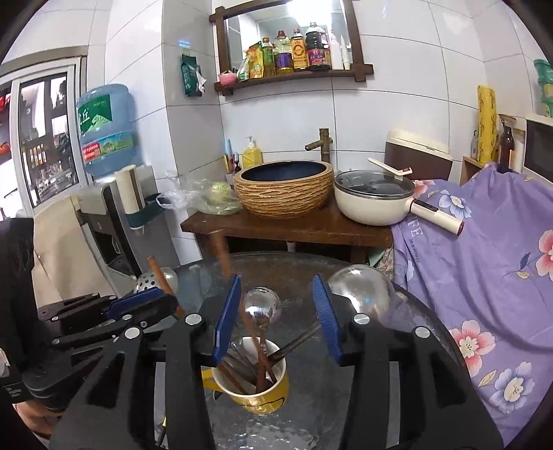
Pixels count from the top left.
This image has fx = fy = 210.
> quick check: the spot at (x=227, y=94) or the spot at (x=395, y=136) closer to cam?
Options: the spot at (x=227, y=94) | the spot at (x=395, y=136)
the spot at (x=395, y=136)
> Work out how far the spot at (x=336, y=266) is from the spot at (x=395, y=136).
Options: 57.6 centimeters | 33.5 centimeters | 99.1 centimeters | 170.6 centimeters
57.6 centimeters
> What is the depth value of the spot at (x=279, y=89)?
Options: 88.9 centimeters | 28.9 centimeters | 50.7 centimeters
88.9 centimeters
